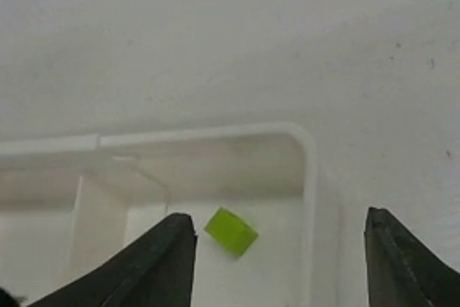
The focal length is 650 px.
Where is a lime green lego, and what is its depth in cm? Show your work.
Location: (227, 227)
Opposite edges: (212, 217), (249, 246)
Size in pixels = √((249 - 212)² + (246 - 217)²) = 47 px
Physical size ≈ 2.1 cm
Depth = focal length × physical size / size in pixels = 650 × 2.1 / 47 = 29.0 cm
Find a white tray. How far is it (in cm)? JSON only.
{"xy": [22, 218], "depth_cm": 34.4}
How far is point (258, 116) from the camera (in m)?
0.317
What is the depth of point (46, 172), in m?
0.301
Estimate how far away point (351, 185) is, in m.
0.288
